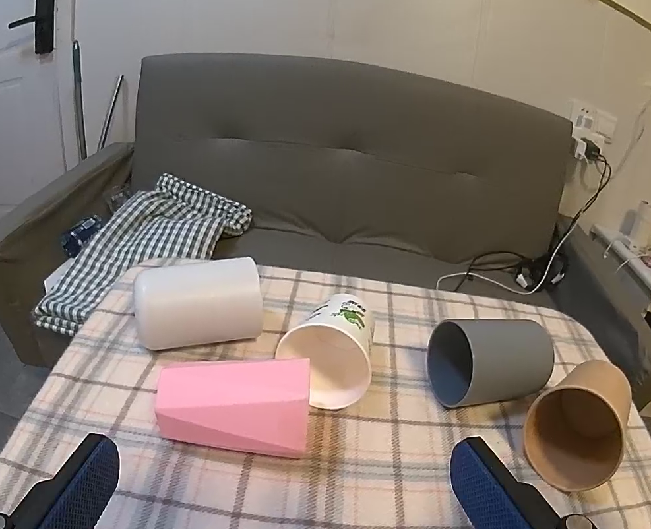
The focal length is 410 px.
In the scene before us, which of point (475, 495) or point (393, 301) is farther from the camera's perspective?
point (393, 301)

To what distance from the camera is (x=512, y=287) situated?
931mm

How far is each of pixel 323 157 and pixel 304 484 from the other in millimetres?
832

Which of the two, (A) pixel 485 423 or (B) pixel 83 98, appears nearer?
(A) pixel 485 423

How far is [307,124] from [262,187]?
0.626 feet

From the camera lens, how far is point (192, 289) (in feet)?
0.983

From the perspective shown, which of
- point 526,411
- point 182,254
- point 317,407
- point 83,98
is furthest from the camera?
point 83,98

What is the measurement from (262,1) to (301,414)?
104.4cm

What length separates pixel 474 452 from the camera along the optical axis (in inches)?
3.74

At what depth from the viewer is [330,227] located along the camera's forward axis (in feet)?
3.327

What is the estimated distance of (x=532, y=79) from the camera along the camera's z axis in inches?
36.39

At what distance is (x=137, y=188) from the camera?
1.011 meters

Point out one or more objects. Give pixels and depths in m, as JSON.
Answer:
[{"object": "checked cloth", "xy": [140, 242], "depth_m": 0.774}, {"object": "pink faceted cup", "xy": [233, 410], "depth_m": 0.219}, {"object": "grey sofa", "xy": [351, 169], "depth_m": 0.965}, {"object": "brown paper cup", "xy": [579, 423], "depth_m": 0.296}, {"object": "plain white cup", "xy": [200, 303], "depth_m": 0.299}, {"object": "grey cup", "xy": [490, 361], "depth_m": 0.281}]

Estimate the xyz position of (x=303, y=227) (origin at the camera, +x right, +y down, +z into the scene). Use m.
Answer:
(-0.055, -0.094, 1.016)

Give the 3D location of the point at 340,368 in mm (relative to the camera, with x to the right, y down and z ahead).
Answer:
(11, 74, 285)

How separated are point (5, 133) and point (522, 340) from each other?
1.627 meters

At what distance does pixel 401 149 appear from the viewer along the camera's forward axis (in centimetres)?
94.1

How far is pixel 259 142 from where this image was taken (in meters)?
0.959
